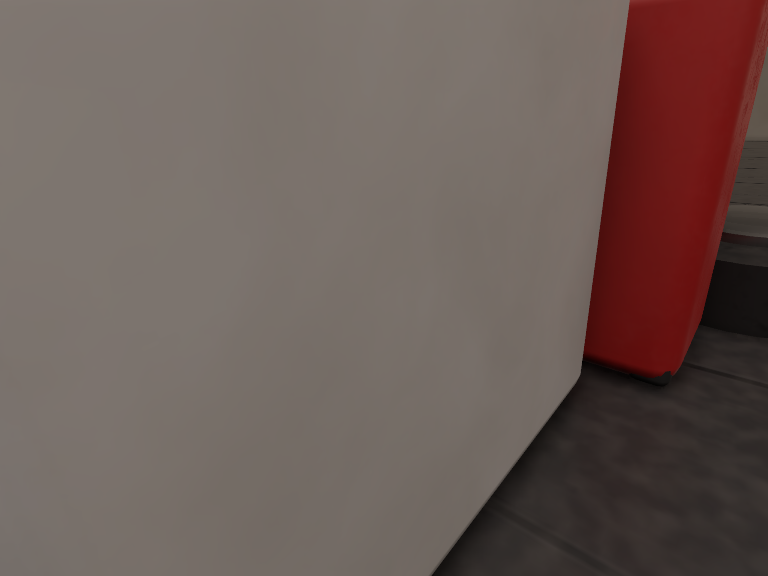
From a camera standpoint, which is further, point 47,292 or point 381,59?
point 381,59

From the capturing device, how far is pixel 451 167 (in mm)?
389

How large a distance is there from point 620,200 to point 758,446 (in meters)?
0.49

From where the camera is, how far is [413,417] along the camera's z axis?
1.416 feet

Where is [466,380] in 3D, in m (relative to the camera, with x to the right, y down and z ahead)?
(0.094, 0.106, 0.503)

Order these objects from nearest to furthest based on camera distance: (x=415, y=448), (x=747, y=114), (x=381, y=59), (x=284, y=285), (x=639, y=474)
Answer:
(x=284, y=285) < (x=381, y=59) < (x=415, y=448) < (x=639, y=474) < (x=747, y=114)

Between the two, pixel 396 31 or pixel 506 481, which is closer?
pixel 396 31

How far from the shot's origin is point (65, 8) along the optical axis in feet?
0.55

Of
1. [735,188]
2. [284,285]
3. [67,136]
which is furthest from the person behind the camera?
[735,188]

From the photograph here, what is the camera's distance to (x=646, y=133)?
77.1cm

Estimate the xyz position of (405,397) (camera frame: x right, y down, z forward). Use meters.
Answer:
(0.020, 0.103, 0.413)

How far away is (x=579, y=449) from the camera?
0.78 metres

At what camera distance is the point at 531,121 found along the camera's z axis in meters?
0.49

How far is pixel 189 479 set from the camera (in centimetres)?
25.5

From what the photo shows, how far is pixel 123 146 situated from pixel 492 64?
332 mm

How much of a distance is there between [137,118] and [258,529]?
0.27 meters

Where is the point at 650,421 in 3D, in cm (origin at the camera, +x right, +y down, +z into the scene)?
(50.3, 25.2, 83.1)

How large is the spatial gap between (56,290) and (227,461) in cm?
14.3

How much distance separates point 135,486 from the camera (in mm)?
231

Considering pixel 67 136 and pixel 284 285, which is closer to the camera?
pixel 67 136

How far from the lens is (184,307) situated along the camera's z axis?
0.23 meters

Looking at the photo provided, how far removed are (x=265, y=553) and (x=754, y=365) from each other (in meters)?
1.12

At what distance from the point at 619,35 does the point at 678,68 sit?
0.15 meters
